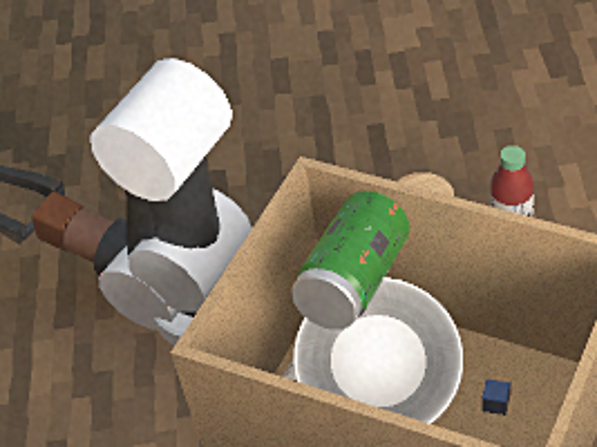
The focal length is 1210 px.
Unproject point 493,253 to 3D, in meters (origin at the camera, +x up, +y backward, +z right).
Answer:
(-0.034, -1.357, 0.219)

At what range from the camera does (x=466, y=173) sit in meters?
1.670

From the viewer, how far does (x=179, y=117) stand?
128.3cm

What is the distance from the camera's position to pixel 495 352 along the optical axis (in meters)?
1.453

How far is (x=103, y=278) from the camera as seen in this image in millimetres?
1508

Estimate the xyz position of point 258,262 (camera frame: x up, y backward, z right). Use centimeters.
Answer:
(-4.3, -134.6, -4.4)

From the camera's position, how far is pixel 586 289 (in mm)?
1327

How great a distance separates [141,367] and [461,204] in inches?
17.94

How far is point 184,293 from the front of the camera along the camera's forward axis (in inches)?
56.63

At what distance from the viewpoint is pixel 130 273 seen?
1473 millimetres

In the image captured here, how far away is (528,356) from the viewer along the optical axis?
1443 millimetres

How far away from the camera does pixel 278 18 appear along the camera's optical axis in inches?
76.71

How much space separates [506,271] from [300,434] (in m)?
0.312

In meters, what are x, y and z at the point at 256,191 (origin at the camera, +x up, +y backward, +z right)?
(0.044, -1.693, -0.058)
